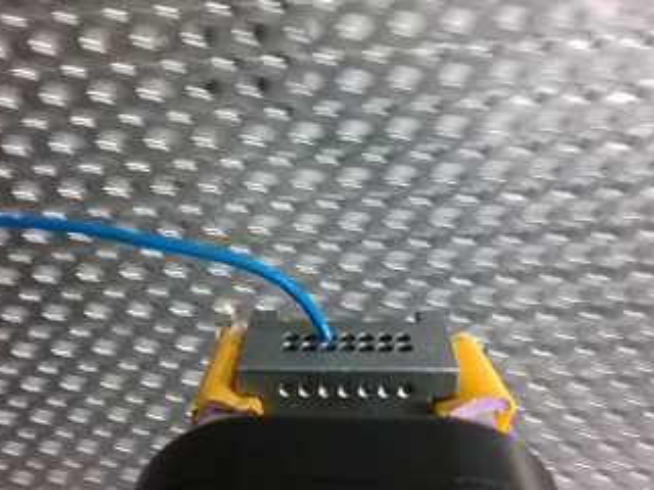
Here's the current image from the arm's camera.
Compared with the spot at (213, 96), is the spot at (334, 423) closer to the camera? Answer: Yep
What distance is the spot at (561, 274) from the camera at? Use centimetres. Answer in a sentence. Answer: The camera is 27.8 centimetres from the spot at (561, 274).
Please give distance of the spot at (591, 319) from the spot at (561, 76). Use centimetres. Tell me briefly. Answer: roughly 11.4 centimetres
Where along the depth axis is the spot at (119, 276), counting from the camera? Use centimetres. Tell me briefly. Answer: Depth: 28.6 centimetres.
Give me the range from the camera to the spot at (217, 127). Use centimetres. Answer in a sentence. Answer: It's about 25.8 centimetres away.
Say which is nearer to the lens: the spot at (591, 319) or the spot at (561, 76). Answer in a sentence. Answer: I'd say the spot at (561, 76).
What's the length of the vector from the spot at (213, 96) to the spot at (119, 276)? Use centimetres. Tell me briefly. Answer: approx 9.5 centimetres
